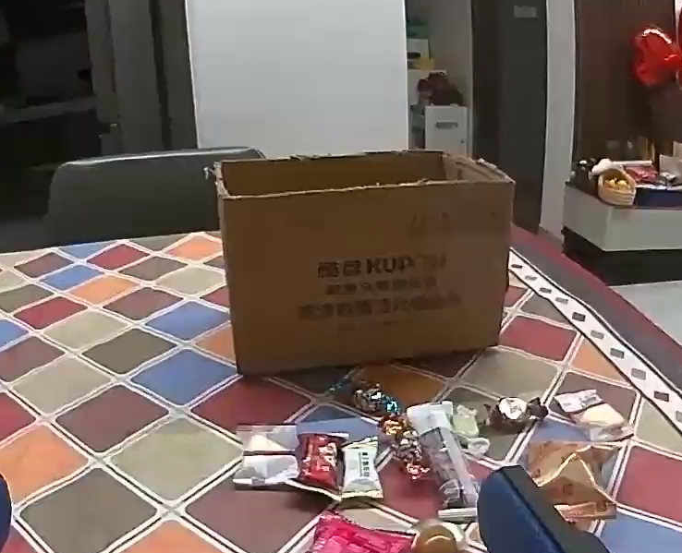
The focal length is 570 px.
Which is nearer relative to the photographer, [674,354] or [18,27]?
[674,354]

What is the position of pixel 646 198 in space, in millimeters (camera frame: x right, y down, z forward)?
(1372, -357, 2257)

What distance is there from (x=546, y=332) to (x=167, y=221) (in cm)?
58.9

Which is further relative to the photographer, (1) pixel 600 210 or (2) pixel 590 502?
(1) pixel 600 210

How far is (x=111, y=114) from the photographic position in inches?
63.91

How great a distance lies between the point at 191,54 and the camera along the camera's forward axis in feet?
4.53

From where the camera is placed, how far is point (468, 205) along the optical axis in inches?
16.95

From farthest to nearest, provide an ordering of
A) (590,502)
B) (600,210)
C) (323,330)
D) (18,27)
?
(600,210) → (18,27) → (323,330) → (590,502)

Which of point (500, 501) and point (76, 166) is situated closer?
point (500, 501)

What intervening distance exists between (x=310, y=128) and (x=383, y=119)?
0.21m

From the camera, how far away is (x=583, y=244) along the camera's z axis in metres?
2.50

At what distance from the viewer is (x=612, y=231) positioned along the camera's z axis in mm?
2251

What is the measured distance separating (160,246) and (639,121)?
2581 millimetres

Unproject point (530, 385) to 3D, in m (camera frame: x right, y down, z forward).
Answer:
(0.157, 0.086, 0.442)

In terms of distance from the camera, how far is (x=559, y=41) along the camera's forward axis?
2472 millimetres

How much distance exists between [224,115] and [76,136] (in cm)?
88.5

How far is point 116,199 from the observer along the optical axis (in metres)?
0.85

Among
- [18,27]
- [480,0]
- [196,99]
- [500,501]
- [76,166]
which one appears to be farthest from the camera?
[480,0]

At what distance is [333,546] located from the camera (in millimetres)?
267

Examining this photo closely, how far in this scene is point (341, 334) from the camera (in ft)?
1.48

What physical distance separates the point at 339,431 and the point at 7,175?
211.8 centimetres

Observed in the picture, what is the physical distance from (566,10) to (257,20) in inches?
67.67

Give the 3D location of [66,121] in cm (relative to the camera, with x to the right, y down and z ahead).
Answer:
(-103.5, -61.7, 194.8)
